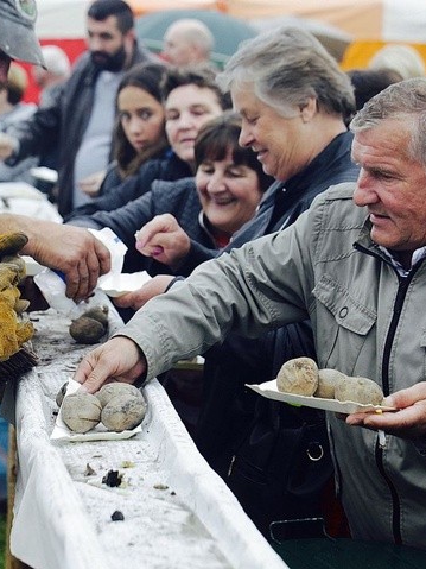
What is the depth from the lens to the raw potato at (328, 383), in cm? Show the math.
Edge pixels: (332, 369), (328, 398)
Physical size across the view ~ 7.6 cm
Size in the image = sqrt((332 - 328)**2 + (398 - 369)**2) = 29 px
Focal length ~ 1010 px
Distance from the camera = focal length * physical size / size in the image = 1010 * 7.6 / 29 = 264.7 cm
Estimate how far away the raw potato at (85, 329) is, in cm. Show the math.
Edge pixels: (68, 330), (107, 330)
Physical size across the view ~ 12.9 cm
Size in the image = 107 - 68 = 39 px
Distance from the camera = focal length * physical size / size in the image = 1010 * 12.9 / 39 = 334.1 cm
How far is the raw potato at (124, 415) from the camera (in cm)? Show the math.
Edge pixels: (101, 413), (146, 413)
Physical size across the view ~ 11.7 cm
Size in the image = 146 - 101 = 45 px
Distance from the camera = focal length * physical size / size in the image = 1010 * 11.7 / 45 = 262.6 cm
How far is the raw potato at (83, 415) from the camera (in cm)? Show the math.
Edge pixels: (79, 391), (79, 433)
Physical size across the view ~ 10.9 cm
Size in the image = 433 - 391 = 42 px
Distance from the camera = focal length * physical size / size in the image = 1010 * 10.9 / 42 = 262.1 cm
